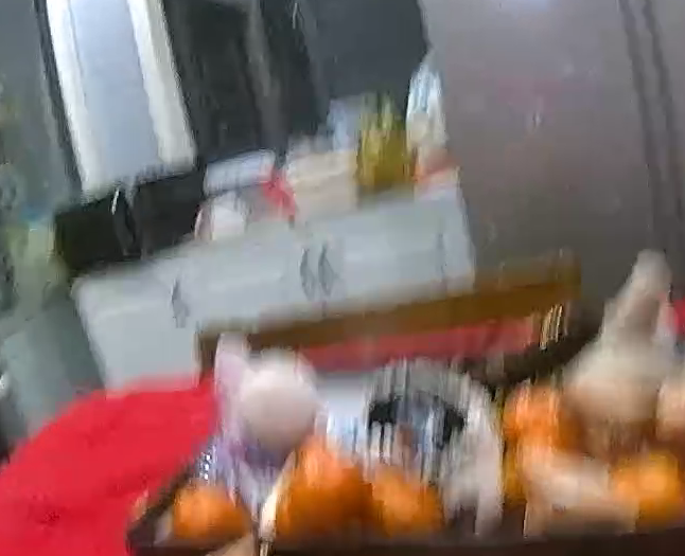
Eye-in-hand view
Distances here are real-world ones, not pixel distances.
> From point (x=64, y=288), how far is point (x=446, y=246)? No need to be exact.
1.4 m
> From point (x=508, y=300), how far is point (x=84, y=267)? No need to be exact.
1.7 m
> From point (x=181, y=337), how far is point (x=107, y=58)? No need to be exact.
1.1 m
